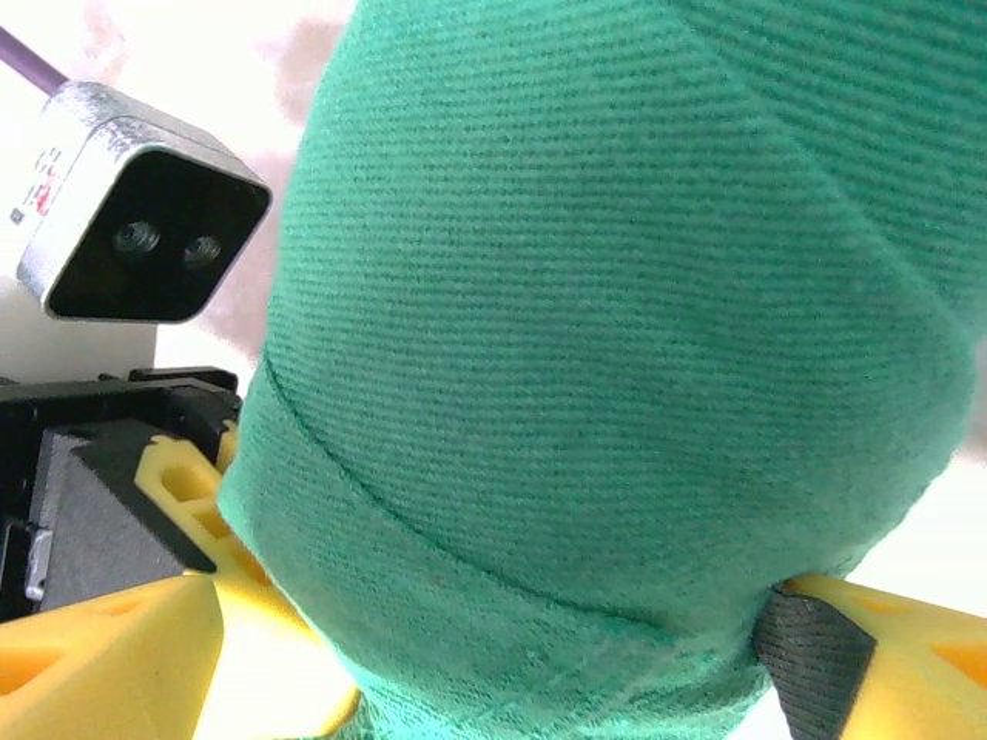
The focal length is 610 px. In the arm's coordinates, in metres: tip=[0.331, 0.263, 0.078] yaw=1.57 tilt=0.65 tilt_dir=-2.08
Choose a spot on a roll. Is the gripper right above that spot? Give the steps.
Roll: at (617, 341)
Going straight down, the gripper lands at: (497, 605)
Error right in the image ≈ 0.023 m
Error up in the image ≈ 0.043 m
Image right, in the arm's axes = (cos(yaw), sin(yaw)) = (cos(1.57), sin(1.57)) = (0.001, 1.000)
Image up, in the arm's axes = (-sin(yaw), cos(yaw)) = (-1.000, 0.001)
Move = error right · image right + error up · image up = 0.023 · (0.001, 1.000) + 0.043 · (-1.000, 0.001) = (-0.043, 0.023) m
Goal = tip + move = (0.331, 0.263) + (-0.043, 0.023) = (0.288, 0.286) m
Length of the move = √((-0.043)² + 0.023²) = 0.049 m
Lined up (within 0.02 m)? 0.049 ≥ 0.02, so no
